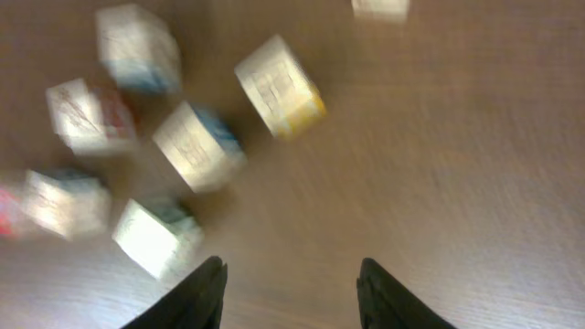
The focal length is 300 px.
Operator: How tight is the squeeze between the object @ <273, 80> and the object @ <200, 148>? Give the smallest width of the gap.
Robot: 24mm.
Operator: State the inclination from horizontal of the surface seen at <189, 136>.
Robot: 2°.
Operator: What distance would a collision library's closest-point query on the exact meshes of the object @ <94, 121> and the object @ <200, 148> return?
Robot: 17mm.
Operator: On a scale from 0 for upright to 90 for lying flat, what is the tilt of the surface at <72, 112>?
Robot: 88°.
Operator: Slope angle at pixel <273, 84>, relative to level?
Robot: 3°.
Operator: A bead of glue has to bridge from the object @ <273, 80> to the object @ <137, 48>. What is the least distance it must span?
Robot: 41mm.
